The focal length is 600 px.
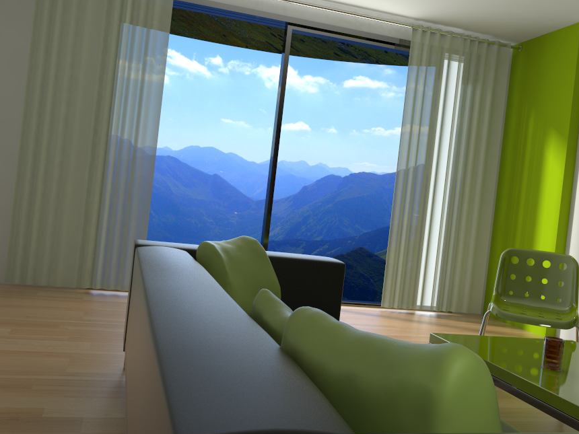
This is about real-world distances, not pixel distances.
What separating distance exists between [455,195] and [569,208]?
995 millimetres

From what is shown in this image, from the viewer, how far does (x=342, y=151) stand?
1148cm

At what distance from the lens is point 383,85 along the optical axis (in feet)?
37.3

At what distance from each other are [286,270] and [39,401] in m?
1.18

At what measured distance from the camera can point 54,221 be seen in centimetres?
464

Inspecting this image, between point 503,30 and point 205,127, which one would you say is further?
point 205,127

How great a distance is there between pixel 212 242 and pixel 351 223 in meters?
9.07

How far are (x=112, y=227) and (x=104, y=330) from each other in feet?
4.39

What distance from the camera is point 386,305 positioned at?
17.8 feet

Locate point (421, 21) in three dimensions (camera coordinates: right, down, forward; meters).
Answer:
(1.19, -1.77, 5.35)

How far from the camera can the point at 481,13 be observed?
499 centimetres

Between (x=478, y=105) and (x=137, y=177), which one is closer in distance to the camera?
(x=137, y=177)

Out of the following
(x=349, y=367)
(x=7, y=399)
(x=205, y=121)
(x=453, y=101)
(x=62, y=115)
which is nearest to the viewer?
(x=349, y=367)

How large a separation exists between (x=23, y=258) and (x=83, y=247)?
44cm

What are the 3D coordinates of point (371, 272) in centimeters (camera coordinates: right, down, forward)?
(157, 105, 1142)

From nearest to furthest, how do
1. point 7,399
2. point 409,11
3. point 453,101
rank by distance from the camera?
1. point 7,399
2. point 409,11
3. point 453,101

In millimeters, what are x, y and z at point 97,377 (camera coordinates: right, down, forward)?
(-866, 724, 2716)

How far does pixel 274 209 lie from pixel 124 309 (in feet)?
24.3

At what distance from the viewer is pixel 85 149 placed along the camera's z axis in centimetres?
464

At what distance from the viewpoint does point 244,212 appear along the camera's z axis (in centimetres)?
1144

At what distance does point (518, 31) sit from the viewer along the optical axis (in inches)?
210

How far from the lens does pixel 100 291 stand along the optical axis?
4.78 meters

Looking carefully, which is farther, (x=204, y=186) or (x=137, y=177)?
(x=204, y=186)
